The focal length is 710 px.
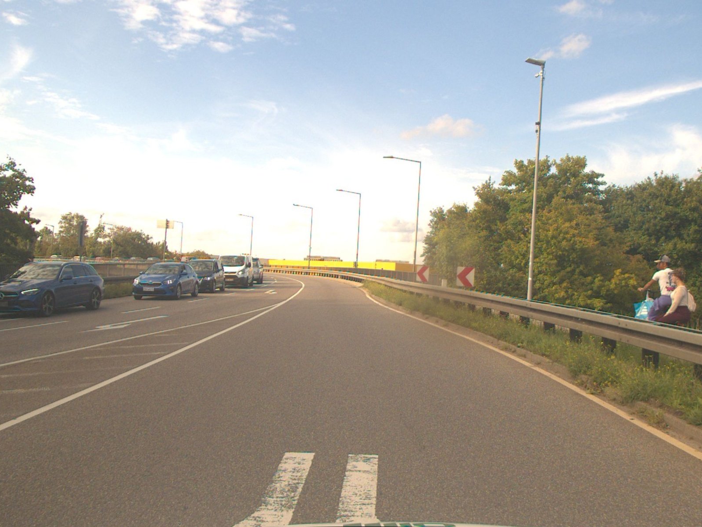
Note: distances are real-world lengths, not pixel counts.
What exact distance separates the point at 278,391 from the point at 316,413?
51.6 inches

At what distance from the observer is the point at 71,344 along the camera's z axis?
42.5 ft

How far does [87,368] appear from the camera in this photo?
401 inches

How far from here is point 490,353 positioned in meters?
12.1

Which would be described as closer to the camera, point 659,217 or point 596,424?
point 596,424

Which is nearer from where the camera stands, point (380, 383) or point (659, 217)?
point (380, 383)

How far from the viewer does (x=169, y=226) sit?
127 feet

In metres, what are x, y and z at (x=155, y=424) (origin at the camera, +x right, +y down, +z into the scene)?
(-1.85, 1.44, 6.73)

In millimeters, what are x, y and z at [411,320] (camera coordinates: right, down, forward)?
(1640, 1460, 19143)

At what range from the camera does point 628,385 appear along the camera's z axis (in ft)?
26.7

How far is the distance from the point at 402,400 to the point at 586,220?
36.1m

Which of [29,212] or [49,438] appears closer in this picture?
[49,438]

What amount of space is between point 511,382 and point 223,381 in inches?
148

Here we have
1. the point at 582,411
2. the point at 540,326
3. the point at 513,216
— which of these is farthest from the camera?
the point at 513,216

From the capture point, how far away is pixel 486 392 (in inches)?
335

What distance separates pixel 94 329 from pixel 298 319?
5.49m

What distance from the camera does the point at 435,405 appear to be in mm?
7655

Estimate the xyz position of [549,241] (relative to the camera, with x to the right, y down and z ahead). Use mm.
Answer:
(9664, -1009, 34401)

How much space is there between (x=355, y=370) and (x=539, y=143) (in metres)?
16.5

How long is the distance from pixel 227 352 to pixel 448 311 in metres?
7.57

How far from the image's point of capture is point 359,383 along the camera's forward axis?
9.01 m

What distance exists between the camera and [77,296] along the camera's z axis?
68.9 feet

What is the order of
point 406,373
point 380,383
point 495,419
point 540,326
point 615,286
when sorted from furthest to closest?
point 615,286
point 540,326
point 406,373
point 380,383
point 495,419
